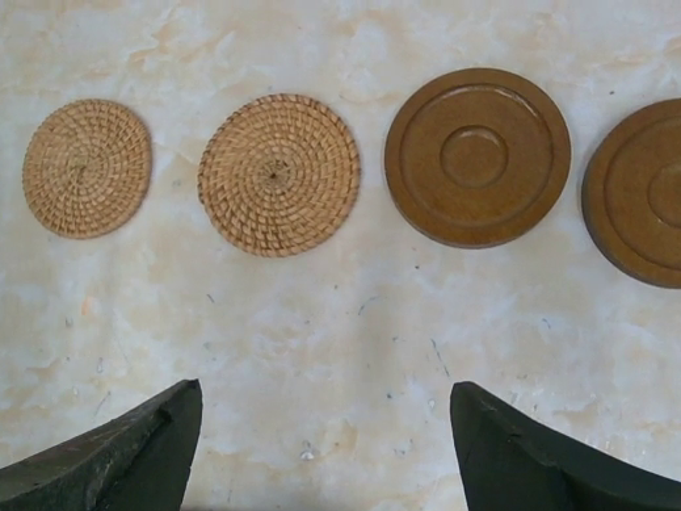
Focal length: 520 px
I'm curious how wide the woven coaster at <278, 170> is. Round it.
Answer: Around 0.11m.
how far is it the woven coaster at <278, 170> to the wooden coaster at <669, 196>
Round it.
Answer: Around 0.23m.
